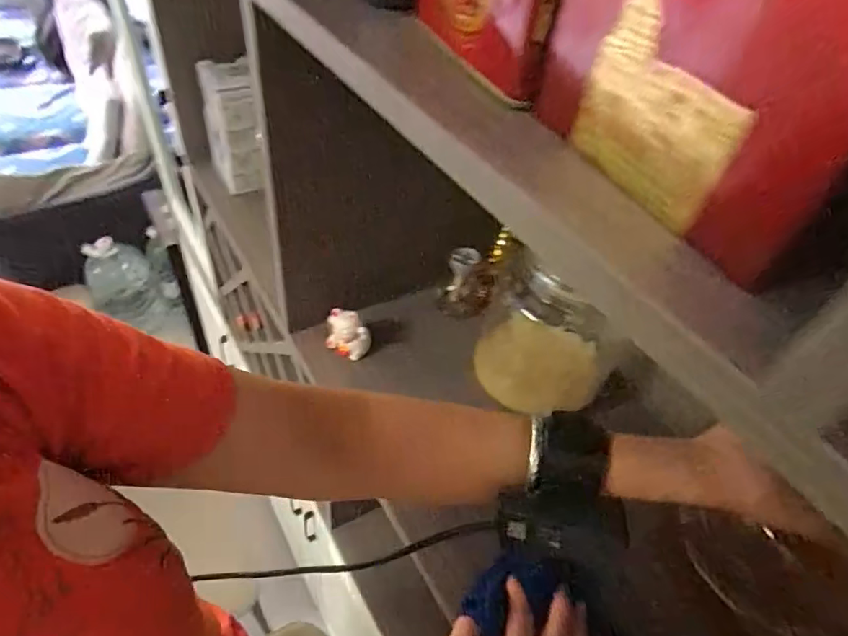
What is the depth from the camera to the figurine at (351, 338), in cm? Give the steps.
Edge pixels: (350, 310), (350, 361)
Physical size parallel to the image plane ≈ 6.1 cm
Size in the image = 361 - 310 = 51 px
Focal length ≈ 540 px
Distance = focal length × physical size / size in the image = 540 × 6.1 / 51 = 64.6 cm
